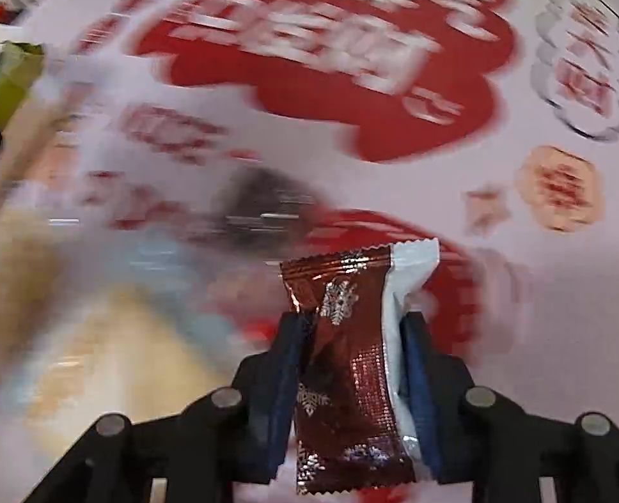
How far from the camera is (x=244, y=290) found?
186mm

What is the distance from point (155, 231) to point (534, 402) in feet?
0.687

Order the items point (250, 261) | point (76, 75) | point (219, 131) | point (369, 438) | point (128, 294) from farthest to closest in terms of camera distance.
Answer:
point (76, 75)
point (219, 131)
point (250, 261)
point (128, 294)
point (369, 438)

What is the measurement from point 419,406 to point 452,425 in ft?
0.048

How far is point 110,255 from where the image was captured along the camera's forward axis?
0.205 meters

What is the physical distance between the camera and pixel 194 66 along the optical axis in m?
0.259

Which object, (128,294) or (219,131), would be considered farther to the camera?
(219,131)

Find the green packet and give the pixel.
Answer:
(8, 85)

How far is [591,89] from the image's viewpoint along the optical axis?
20.3 centimetres

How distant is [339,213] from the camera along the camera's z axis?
0.194 meters

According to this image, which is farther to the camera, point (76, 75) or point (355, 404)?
point (76, 75)

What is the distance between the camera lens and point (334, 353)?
0.346 feet

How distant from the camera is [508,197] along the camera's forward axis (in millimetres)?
183

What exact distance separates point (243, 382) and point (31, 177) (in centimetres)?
27.1

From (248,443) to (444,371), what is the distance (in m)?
0.046

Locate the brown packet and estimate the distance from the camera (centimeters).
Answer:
(350,357), 10.3 centimeters

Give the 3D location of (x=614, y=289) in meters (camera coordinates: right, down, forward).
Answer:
(0.153, 0.023, 0.154)

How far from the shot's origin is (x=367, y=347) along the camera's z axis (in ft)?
0.341

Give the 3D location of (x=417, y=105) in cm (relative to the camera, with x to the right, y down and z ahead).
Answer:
(6.3, -8.7, 21.5)
